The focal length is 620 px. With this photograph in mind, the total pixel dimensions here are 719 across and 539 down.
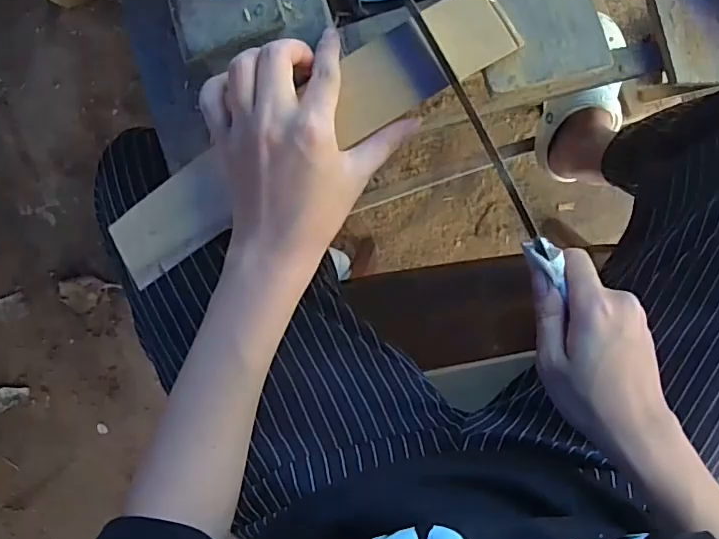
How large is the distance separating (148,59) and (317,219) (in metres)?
0.205

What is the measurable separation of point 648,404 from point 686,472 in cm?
5.0

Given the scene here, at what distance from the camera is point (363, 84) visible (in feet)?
1.135

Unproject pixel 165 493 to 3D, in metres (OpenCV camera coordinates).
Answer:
(-0.115, 0.128, 0.328)

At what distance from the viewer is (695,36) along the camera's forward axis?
36.4 cm

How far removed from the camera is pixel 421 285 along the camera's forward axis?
0.601 m

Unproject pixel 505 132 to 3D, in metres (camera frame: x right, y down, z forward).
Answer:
(0.241, -0.232, 0.993)

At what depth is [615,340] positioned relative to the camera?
311 mm

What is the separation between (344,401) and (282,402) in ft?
0.149

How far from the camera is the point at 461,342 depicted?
0.574 m

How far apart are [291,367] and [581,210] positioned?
28.11 inches

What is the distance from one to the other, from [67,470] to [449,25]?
1300 millimetres

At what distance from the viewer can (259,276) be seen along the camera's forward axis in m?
0.331

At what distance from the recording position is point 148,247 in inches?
14.86

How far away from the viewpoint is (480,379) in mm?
523

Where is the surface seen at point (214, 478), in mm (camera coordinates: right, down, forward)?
(-85, 119, 334)

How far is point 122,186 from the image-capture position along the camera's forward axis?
1.571 feet
